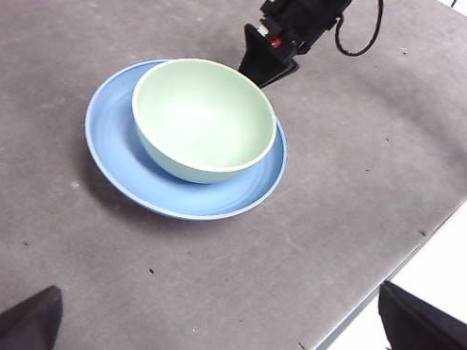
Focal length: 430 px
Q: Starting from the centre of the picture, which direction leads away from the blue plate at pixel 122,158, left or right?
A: right
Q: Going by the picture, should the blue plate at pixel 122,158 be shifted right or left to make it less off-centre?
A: right
